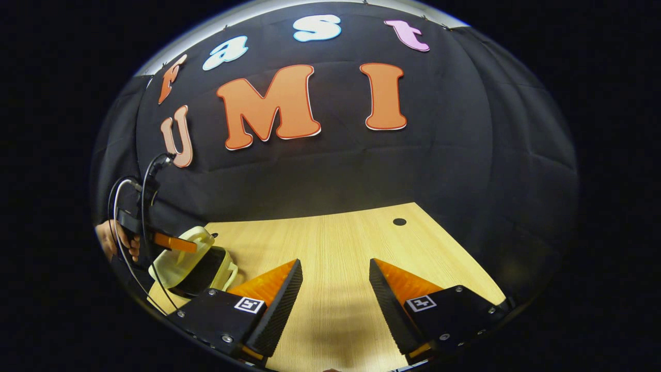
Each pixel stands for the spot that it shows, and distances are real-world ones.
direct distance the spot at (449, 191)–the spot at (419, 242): 38 cm
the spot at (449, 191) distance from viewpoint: 67 cm
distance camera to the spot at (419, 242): 52 cm
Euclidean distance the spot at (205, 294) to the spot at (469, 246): 133 cm
